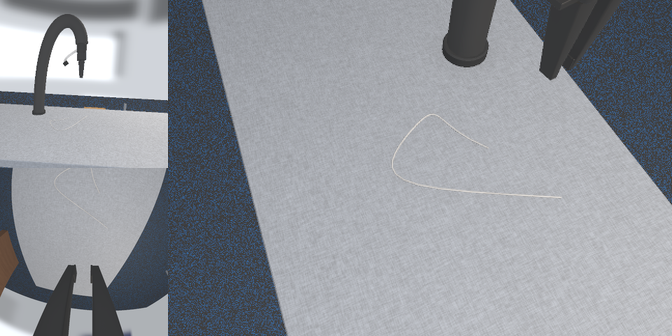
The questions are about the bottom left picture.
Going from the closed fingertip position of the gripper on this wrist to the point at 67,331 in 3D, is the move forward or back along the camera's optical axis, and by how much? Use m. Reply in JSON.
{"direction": "back", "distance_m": 0.053}

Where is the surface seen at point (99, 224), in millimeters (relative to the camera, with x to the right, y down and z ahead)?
(59, -110, 350)

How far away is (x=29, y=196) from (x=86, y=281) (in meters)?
0.596

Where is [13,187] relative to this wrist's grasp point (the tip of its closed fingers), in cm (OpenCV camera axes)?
(-30.9, -29.7, 13.8)

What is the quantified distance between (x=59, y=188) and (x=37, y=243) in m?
0.289

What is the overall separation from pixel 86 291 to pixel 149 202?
2.380 ft

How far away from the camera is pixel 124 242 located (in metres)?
0.395

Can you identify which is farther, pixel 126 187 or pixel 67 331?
pixel 126 187

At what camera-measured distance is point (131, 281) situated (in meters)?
2.055

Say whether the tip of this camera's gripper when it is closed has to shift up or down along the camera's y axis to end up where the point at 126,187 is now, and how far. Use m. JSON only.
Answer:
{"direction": "up", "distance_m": 0.247}

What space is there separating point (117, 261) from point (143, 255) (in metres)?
1.373

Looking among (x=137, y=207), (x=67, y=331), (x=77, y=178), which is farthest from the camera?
(x=137, y=207)

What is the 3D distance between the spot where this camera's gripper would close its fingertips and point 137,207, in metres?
0.330

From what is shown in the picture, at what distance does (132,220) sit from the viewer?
0.324 metres

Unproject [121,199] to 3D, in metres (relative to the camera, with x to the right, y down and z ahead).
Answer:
(0.132, -0.190, 0.276)

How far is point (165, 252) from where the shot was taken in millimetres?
1371

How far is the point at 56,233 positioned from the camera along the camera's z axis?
392 mm

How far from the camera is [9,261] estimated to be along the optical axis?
151.8 centimetres

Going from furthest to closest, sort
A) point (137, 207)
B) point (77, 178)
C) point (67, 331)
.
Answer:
point (137, 207) → point (77, 178) → point (67, 331)

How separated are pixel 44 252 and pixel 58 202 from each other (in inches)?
10.94

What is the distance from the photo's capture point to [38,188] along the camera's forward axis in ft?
0.868

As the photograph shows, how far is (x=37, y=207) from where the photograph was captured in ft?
1.037

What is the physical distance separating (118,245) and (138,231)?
11.3 cm

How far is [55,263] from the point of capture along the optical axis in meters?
0.521

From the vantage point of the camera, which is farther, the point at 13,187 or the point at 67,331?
the point at 13,187

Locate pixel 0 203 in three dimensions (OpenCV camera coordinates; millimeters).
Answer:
(-1483, -832, 985)

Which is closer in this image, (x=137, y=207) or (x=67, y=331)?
(x=67, y=331)
